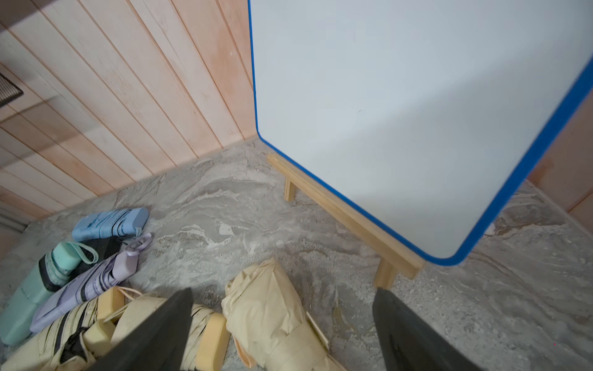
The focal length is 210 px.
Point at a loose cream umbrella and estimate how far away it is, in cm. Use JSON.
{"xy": [269, 308], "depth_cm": 21.8}
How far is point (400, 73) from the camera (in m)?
0.140
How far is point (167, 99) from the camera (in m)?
0.462
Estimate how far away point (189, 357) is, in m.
0.253
